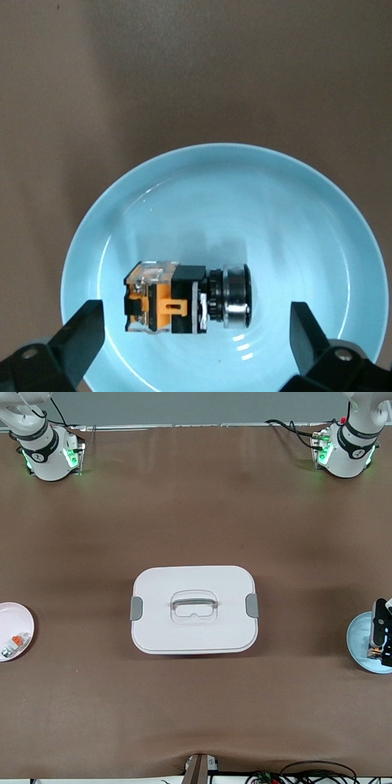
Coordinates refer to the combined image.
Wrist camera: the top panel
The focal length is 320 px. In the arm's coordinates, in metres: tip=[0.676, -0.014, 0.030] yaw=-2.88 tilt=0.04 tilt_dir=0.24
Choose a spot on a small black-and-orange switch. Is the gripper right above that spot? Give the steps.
Small black-and-orange switch: pixel (185, 298)
Spot straight below the gripper: (196, 319)
Gap right in the image: about -0.005 m
Gap up in the image: about 0.013 m
Image right, in the arm's axes = (cos(yaw), sin(yaw)) = (cos(-2.88), sin(-2.88)) = (-0.966, -0.259)
Image up, in the arm's axes = (-sin(yaw), cos(yaw)) = (0.259, -0.966)
Move = gap right * image right + gap up * image up = -0.005 * (-0.966, -0.259) + 0.013 * (0.259, -0.966) = (0.008, -0.011) m
Goal = tip + move = (0.676, -0.014) + (0.008, -0.011) = (0.684, -0.025) m
Distance to move = sqrt(0.008^2 + (-0.011)^2) = 0.014 m
Lined up (within 0.02 m)? 0.014 < 0.02, so yes
